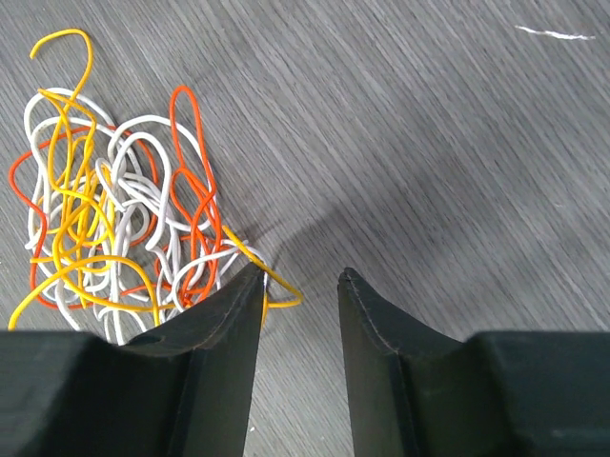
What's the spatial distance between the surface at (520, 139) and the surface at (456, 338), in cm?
~8.3 cm
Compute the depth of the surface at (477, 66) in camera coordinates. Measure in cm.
~14.1 cm
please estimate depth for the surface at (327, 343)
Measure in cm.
~17.0 cm
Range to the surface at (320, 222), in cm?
~16.5 cm
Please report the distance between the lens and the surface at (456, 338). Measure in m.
~0.154 m
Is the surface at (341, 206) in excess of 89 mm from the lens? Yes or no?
yes
